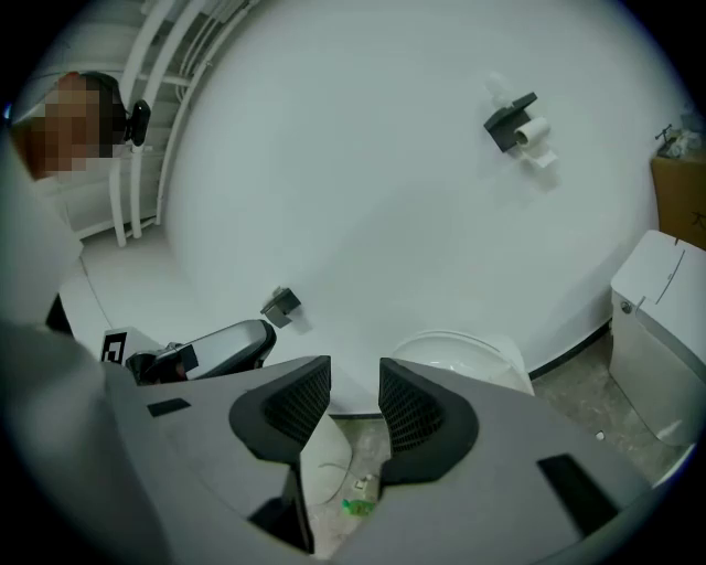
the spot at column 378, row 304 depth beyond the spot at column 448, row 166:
10 inches
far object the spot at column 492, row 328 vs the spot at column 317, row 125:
the spot at column 492, row 328
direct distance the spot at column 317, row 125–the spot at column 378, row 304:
27 inches
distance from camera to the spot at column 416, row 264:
21 inches
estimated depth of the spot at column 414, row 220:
19 inches
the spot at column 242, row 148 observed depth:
22 inches
